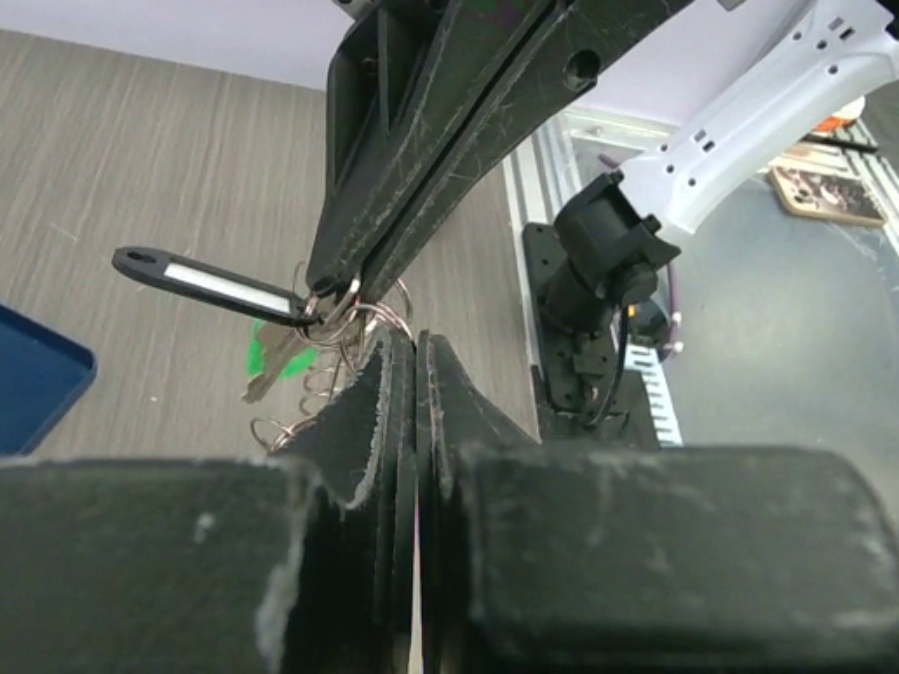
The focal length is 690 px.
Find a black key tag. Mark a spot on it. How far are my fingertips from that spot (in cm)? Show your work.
Where the fingertips would meet: pixel (412, 343), depth: about 14.9 cm
Black key tag: pixel (150, 265), depth: about 15.6 cm
Forward = object depth - fingertip depth = 15.6 - 14.9 = 0.7 cm
Right of the fingertips: about -6.0 cm
Down from the fingertips: about -1.7 cm
Total distance = sqrt(forward^2 + right^2 + down^2) = sqrt(0.7^2 + (-6.0)^2 + (-1.7)^2) = 6.3 cm
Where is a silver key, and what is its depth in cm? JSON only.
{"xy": [284, 343], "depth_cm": 17.9}
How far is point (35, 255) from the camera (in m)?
0.519
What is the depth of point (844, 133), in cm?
96.6
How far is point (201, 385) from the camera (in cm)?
49.1
